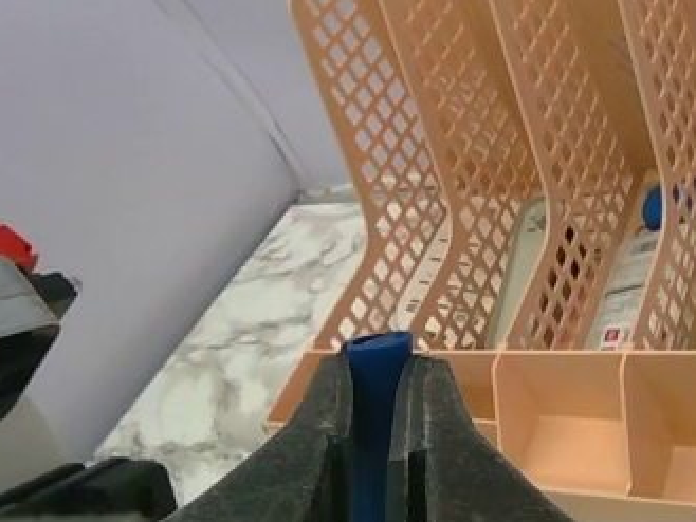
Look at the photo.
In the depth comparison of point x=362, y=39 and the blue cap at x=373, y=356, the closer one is the blue cap at x=373, y=356.
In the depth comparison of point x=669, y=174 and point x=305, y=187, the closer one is point x=669, y=174.
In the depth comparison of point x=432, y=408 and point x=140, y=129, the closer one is point x=432, y=408.
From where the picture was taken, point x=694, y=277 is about fifty-two centimetres away.
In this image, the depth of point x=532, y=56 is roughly fifty-four centimetres.
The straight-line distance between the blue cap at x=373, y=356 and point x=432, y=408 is three centimetres.
